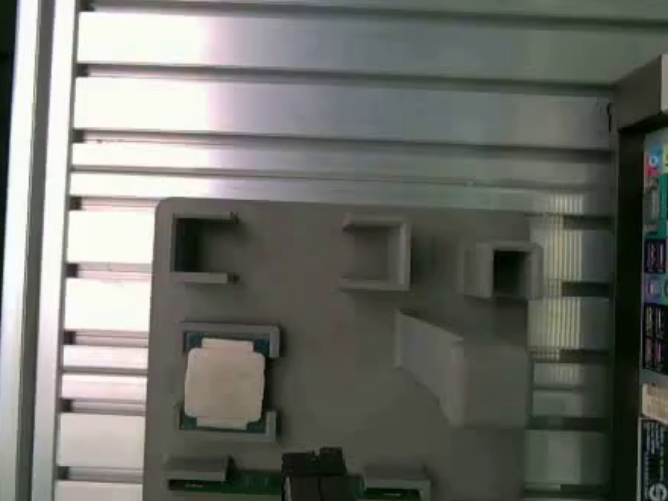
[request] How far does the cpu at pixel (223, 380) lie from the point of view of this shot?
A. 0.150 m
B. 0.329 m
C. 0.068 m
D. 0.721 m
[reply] B
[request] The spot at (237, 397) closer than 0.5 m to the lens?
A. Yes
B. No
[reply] A
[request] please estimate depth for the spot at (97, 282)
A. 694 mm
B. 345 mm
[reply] B
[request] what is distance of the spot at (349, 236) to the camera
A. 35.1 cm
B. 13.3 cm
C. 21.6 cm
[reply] A
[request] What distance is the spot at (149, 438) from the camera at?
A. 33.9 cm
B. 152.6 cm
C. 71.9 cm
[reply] A
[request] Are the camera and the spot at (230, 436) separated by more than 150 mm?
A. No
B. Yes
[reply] B
